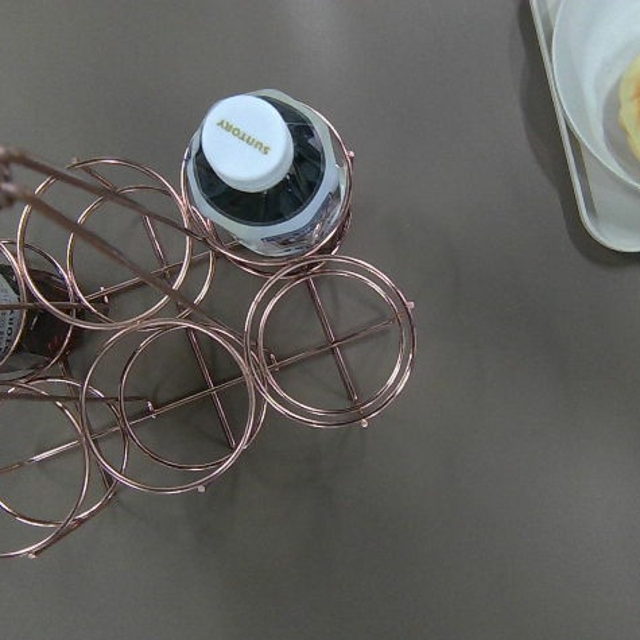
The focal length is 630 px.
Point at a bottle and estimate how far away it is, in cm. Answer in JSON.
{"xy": [267, 167], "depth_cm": 21.6}
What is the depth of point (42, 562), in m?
0.415
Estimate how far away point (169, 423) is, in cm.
42.3
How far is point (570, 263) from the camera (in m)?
0.435
